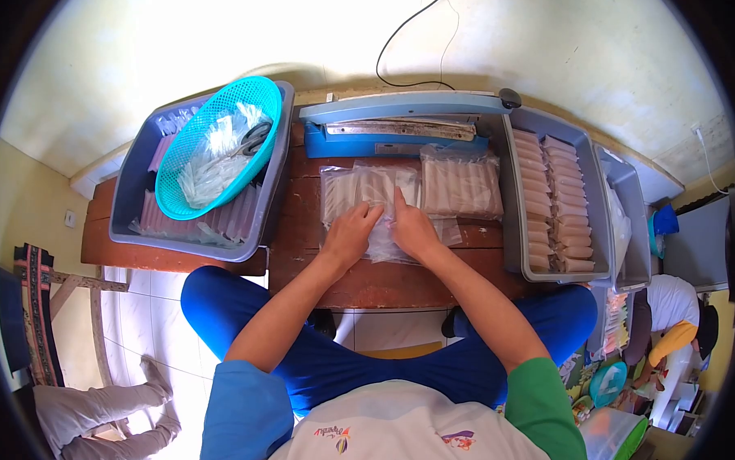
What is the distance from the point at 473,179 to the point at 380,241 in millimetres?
240

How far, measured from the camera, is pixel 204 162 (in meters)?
0.456

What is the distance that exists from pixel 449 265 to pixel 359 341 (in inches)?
18.88

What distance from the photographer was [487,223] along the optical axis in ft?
1.673

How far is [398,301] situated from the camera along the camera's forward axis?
0.480 meters

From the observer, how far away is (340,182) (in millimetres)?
509

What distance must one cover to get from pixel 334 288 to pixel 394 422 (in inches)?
11.64

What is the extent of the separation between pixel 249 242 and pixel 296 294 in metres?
0.108

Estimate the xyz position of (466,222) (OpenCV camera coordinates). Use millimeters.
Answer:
(212, -19, 506)

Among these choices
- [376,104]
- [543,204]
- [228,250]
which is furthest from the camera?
[543,204]

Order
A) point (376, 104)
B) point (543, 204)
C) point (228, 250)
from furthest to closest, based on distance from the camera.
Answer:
point (543, 204)
point (376, 104)
point (228, 250)

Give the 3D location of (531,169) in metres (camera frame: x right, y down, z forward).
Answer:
(0.366, -0.141, 0.459)

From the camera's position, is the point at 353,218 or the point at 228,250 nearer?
the point at 228,250

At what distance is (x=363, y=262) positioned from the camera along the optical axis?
1.628ft

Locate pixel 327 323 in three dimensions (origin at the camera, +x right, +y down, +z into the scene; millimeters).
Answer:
(-115, 270, 680)

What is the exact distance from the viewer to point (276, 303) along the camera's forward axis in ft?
1.155

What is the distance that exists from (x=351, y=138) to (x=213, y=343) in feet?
1.526

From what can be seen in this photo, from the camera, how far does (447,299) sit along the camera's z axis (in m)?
0.488

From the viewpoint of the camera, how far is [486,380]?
40.2 centimetres

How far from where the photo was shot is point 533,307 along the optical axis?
0.420m

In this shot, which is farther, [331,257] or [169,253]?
[169,253]

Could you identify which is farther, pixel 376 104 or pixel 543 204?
pixel 543 204

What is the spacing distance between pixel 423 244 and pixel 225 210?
38.7 cm
